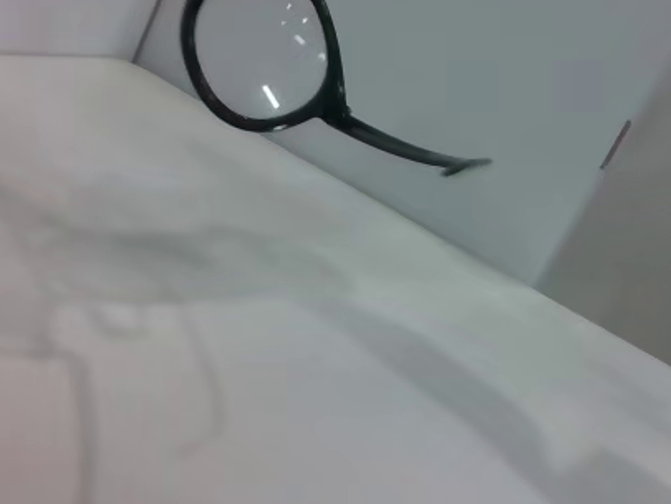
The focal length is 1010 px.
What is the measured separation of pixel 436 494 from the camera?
0.422 meters

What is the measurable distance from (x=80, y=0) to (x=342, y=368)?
1.247ft

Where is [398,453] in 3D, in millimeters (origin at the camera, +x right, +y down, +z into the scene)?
(28, 88, 441)

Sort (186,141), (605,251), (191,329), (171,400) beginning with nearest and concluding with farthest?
(171,400)
(191,329)
(186,141)
(605,251)

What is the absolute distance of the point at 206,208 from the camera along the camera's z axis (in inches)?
24.09

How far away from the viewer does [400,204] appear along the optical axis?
80.1cm

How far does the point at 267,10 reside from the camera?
2.632 feet

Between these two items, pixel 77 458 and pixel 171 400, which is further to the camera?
pixel 171 400

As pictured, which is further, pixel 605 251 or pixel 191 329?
pixel 605 251

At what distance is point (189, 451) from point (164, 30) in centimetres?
53.3

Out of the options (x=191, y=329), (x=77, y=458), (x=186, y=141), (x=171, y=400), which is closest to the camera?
(x=77, y=458)

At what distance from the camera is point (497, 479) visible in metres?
0.461

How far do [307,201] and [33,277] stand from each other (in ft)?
1.014

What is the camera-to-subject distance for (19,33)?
68.2 cm

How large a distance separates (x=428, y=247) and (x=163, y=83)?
0.256m

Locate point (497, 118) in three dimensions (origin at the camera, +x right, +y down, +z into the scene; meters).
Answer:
(0.124, -0.102, 0.767)

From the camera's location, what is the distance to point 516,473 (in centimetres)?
47.7

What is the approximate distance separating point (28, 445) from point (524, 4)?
1.757ft

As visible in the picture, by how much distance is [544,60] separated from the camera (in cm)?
74.8

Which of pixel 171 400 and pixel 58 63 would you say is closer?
pixel 171 400

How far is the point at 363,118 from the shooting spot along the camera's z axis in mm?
795

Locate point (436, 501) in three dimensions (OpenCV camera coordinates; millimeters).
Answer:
(42, 104, 418)

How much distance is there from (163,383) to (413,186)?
0.425m
